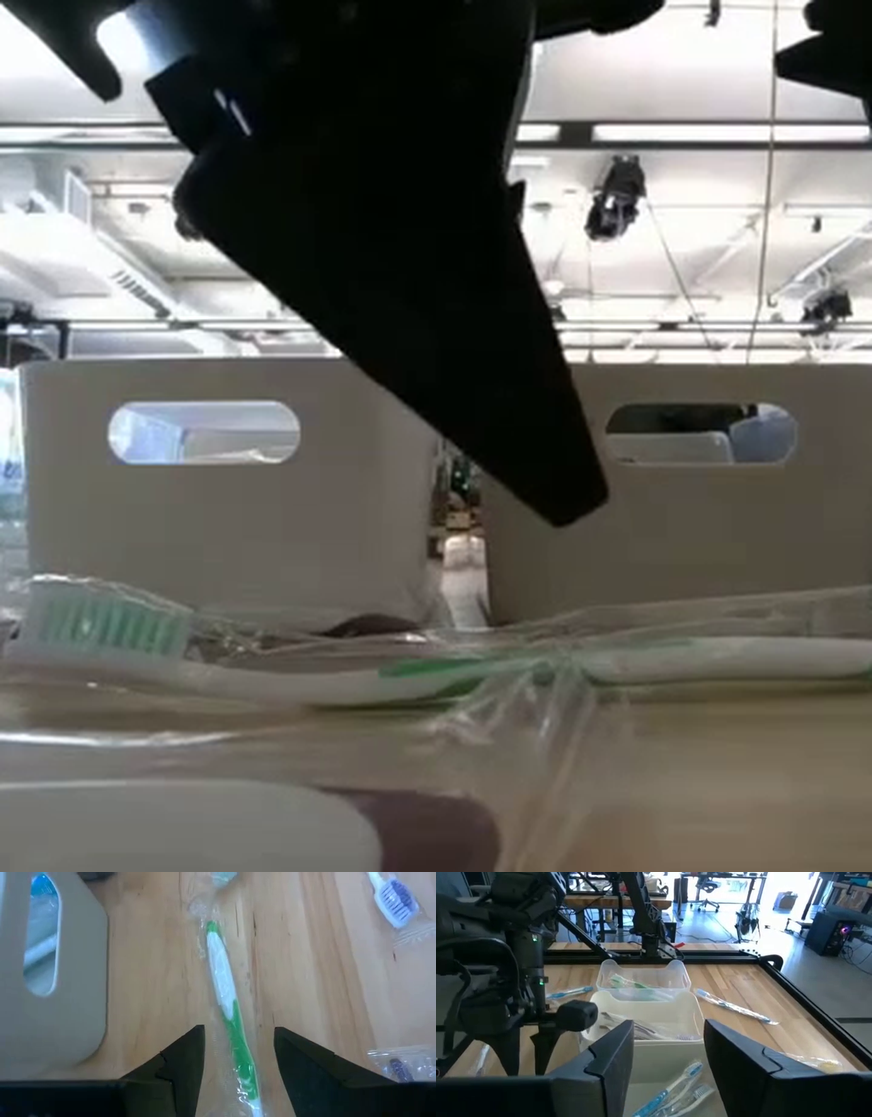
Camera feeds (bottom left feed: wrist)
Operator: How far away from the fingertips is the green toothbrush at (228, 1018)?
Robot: Approx. 34 mm
